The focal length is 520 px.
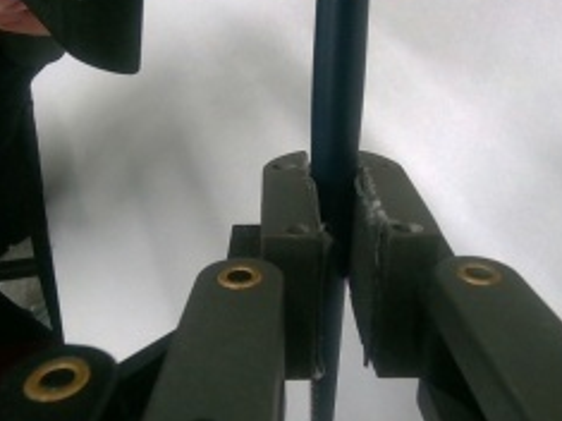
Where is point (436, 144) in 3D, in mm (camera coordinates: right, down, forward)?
(58, -25, 193)

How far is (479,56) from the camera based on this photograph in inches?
7.97

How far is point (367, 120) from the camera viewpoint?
0.715 ft

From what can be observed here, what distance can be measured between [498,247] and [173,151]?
0.595 ft

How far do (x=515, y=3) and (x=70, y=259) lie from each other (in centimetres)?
24.9

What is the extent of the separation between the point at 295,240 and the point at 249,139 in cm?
17.8

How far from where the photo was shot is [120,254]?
0.26 m

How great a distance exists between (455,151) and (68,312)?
20.1 cm

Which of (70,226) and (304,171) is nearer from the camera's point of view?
(304,171)

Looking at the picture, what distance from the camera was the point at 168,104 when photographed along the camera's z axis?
1.018 ft

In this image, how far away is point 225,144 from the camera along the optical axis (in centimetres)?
26.2

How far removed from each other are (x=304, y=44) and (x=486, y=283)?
21.9 cm

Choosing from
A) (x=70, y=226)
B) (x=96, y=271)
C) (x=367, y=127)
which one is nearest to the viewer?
(x=367, y=127)

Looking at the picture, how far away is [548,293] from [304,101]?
140 millimetres

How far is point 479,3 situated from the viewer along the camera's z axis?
8.51 inches

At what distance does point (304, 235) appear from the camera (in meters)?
0.08

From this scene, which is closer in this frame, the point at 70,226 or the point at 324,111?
the point at 324,111

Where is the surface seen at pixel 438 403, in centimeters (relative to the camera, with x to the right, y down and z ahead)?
(2.3, 2.8, 7.5)

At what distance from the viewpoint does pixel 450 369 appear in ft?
0.24

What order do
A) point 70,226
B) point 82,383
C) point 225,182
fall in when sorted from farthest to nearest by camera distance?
point 70,226 → point 225,182 → point 82,383

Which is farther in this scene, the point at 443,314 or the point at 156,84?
the point at 156,84

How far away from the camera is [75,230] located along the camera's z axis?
0.974 feet

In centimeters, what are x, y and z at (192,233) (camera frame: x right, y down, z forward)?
(-4.1, 1.1, 24.3)
